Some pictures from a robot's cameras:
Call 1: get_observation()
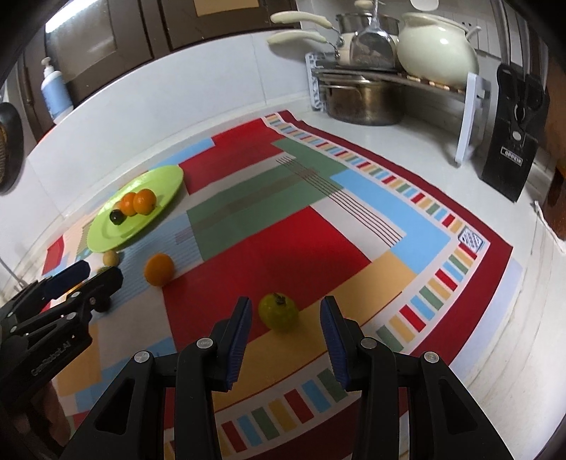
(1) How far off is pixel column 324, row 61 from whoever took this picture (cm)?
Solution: 39.7
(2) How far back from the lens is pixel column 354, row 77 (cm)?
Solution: 32.5
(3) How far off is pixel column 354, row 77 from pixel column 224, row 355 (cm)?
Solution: 47.8
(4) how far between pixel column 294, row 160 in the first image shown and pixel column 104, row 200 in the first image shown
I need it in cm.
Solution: 42.9
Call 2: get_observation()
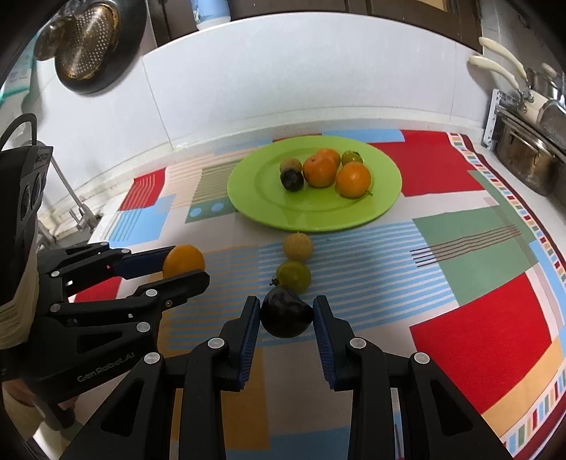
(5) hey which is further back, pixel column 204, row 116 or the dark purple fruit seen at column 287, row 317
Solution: pixel column 204, row 116
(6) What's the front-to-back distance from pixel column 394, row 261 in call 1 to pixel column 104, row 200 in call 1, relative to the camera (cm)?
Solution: 17.8
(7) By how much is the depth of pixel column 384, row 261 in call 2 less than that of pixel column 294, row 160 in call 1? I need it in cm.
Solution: 14.2
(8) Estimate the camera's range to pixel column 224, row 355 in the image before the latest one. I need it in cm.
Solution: 7.2
